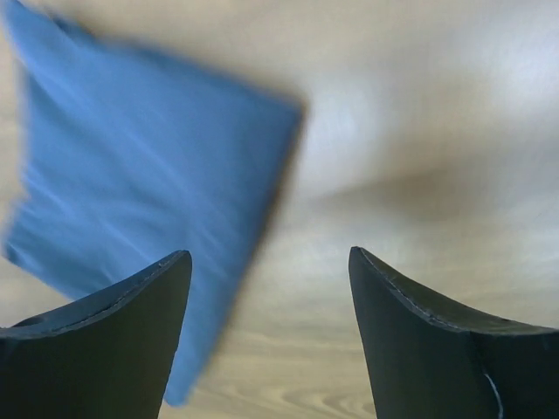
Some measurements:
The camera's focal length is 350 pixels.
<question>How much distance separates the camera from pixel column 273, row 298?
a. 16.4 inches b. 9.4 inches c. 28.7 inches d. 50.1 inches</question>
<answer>b</answer>
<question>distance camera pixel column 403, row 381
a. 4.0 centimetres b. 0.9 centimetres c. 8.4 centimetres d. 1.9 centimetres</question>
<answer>c</answer>
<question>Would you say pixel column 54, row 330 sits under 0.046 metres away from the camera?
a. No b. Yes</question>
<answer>a</answer>
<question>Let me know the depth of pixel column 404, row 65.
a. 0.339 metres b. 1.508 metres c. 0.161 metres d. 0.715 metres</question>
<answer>c</answer>
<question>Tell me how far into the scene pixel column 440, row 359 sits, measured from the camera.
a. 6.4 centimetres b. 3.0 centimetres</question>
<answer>a</answer>
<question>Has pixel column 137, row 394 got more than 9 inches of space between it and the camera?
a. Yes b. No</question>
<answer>b</answer>
